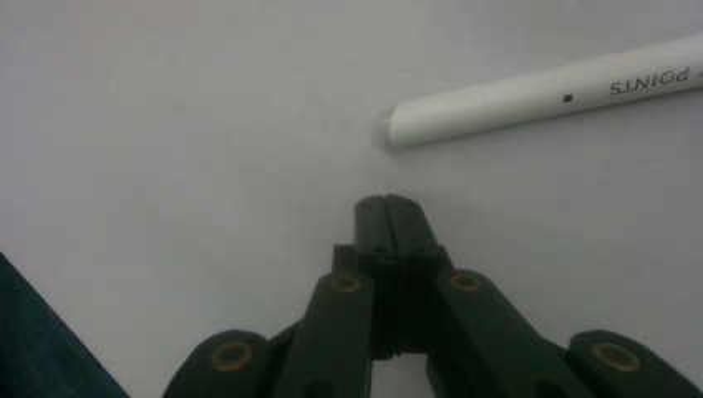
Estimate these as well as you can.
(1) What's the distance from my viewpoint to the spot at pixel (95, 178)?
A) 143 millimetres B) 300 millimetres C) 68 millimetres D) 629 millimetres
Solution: A
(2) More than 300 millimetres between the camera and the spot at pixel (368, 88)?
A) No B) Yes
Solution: A
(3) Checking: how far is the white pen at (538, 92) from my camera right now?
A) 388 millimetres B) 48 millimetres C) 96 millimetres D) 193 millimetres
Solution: C
